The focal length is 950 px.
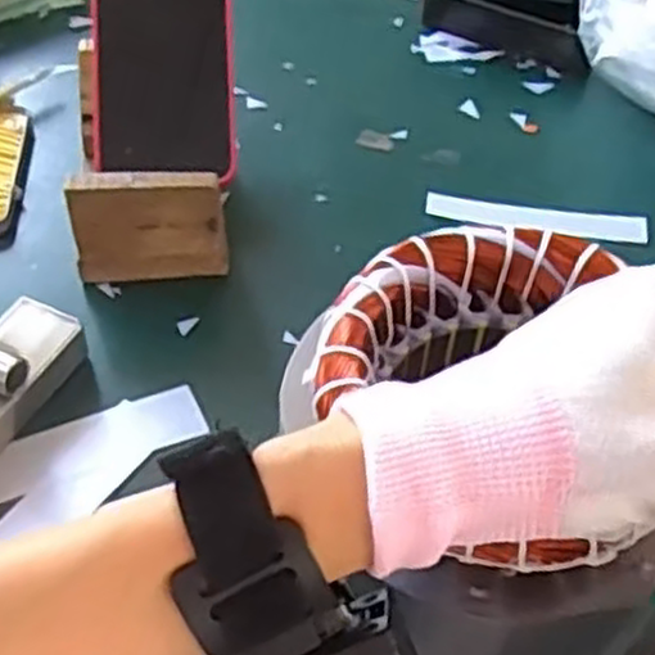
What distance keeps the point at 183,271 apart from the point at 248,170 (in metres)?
0.10

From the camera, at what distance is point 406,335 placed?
35.1 centimetres

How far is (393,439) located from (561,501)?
4.3 centimetres

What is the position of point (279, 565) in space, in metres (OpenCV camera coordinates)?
(-0.012, 0.059, 0.229)

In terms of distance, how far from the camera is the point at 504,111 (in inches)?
25.45

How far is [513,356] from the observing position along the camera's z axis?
0.26 metres

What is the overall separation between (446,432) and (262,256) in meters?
0.33

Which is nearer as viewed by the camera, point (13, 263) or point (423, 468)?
point (423, 468)

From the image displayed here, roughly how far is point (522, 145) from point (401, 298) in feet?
1.06

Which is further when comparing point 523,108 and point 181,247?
point 523,108

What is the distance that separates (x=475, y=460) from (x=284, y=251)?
13.21 inches

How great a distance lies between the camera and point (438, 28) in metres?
0.71

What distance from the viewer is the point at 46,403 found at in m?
0.46

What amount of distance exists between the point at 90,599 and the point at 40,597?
0.01 m

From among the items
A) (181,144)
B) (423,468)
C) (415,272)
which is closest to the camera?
(423,468)

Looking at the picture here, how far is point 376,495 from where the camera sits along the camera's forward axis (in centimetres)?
22.8

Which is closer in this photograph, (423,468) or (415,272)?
(423,468)

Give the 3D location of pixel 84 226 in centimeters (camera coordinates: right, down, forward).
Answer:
(-13.0, -5.3, 50.0)

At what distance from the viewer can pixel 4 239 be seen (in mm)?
545

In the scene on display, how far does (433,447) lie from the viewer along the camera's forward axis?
0.23m

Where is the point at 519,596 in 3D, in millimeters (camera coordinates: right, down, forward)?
(60, 85, 300)

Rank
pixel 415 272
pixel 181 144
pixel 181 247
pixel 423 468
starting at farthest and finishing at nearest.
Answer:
pixel 181 144
pixel 181 247
pixel 415 272
pixel 423 468

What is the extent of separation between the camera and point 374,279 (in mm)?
331
